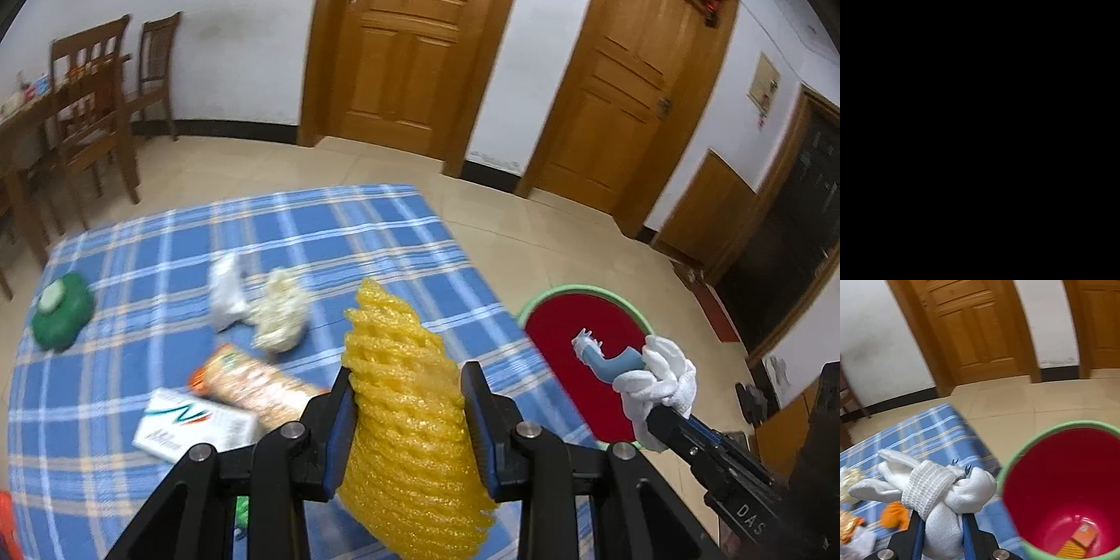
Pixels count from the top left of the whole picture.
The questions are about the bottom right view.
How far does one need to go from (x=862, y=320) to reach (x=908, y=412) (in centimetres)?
110.0

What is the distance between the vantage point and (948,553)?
0.090 metres

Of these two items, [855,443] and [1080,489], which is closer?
[1080,489]

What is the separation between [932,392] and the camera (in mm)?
2078

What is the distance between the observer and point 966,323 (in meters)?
1.822

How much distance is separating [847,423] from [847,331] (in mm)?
1318

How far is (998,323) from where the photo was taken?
1.768m

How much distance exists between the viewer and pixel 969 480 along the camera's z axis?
0.109 meters

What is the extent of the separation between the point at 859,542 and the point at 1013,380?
189.1cm

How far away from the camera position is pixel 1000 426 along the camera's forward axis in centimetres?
138.3

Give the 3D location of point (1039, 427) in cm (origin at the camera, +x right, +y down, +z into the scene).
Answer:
(36.8, 3.7, 126.8)

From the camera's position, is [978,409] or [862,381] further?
[862,381]

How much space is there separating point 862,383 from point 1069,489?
2.371 m

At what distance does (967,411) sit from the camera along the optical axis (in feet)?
5.519

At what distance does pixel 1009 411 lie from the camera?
1505 millimetres

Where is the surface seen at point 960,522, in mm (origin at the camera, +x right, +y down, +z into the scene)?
(-9, 53, 99)

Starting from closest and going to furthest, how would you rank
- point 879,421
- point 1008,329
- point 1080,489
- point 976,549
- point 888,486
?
point 976,549
point 888,486
point 1080,489
point 1008,329
point 879,421
